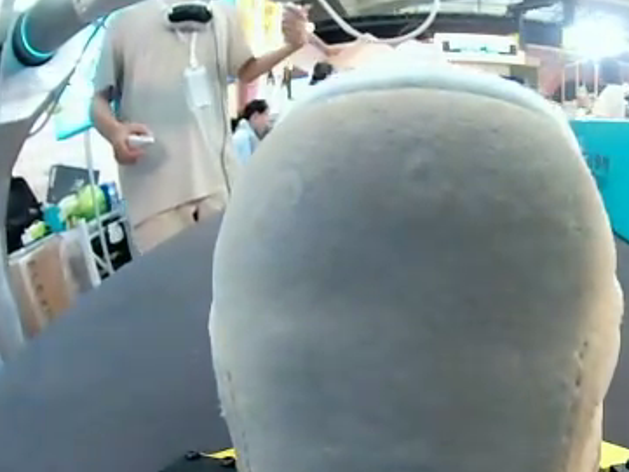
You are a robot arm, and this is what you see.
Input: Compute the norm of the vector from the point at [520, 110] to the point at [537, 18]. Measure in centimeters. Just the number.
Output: 586.2
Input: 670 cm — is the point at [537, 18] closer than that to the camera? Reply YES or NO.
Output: YES
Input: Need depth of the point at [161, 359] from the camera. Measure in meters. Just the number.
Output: 0.223
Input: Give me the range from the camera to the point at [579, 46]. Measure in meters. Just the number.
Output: 3.680
